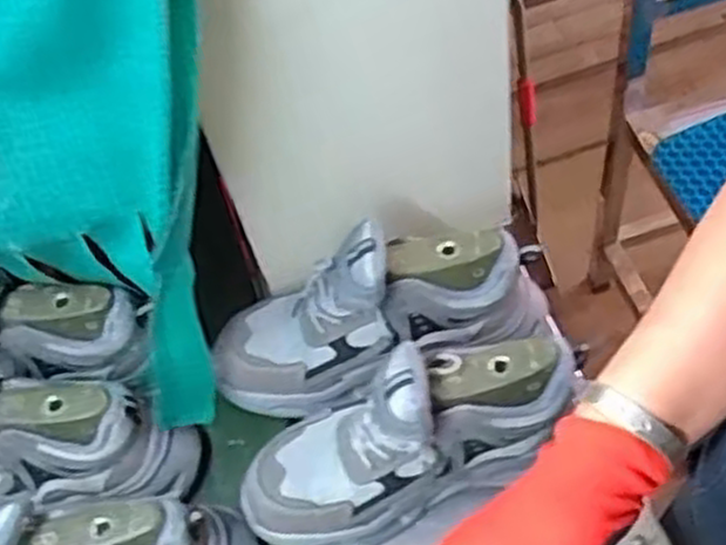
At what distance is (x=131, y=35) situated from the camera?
566mm

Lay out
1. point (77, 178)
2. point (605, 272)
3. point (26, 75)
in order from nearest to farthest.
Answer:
1. point (26, 75)
2. point (77, 178)
3. point (605, 272)

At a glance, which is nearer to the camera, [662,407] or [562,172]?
[662,407]

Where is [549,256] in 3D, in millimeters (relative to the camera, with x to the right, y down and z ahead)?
(345, -30, 1651)

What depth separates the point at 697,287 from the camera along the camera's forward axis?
0.413 metres

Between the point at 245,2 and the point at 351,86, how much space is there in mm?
124

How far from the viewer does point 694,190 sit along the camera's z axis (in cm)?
120.5

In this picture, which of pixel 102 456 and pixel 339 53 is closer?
pixel 339 53

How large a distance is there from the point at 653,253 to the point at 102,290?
1063mm

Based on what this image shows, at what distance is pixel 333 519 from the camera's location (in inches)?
26.72

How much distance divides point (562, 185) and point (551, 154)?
4.24 inches

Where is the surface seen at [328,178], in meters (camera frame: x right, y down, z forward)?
(-0.028, -0.077, 0.749)

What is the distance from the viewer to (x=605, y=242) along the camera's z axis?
154.8cm

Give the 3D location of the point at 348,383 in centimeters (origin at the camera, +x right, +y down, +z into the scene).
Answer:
(-1.2, 9.4, 76.0)

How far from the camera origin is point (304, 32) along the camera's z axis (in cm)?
63.5

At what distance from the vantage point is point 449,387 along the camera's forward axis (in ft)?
2.077

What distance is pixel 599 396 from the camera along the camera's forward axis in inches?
16.51

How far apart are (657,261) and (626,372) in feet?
3.954

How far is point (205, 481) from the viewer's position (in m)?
0.810

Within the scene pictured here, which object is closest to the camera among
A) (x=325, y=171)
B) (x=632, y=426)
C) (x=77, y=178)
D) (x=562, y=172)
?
(x=632, y=426)

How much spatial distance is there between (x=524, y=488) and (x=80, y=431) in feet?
1.437

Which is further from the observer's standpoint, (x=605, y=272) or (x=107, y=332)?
(x=605, y=272)

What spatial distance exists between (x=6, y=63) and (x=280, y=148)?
0.679 feet
